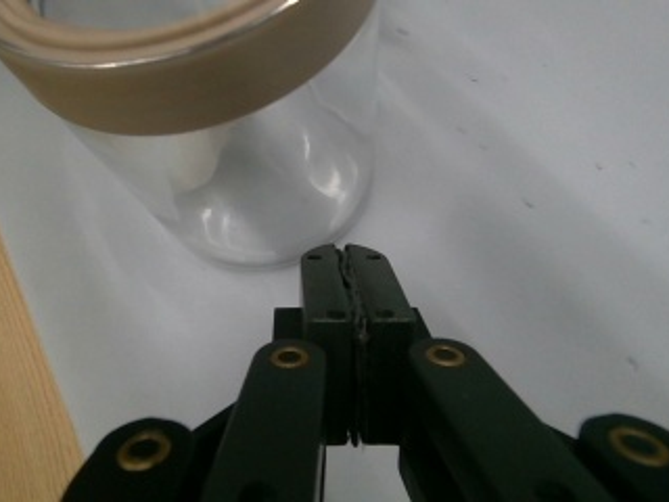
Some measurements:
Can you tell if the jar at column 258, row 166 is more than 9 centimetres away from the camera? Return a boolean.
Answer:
True
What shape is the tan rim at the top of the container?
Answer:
A round ring
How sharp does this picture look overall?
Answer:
The picture is somewhat soft and grainy rather than crisp.
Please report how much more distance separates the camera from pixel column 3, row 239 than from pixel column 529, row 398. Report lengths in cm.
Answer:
Roughly 2.9 centimetres.
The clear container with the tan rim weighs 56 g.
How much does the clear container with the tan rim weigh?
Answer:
The clear container with the tan rim weighs 56 g.
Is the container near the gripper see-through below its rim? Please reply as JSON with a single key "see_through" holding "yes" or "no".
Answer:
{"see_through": "yes"}
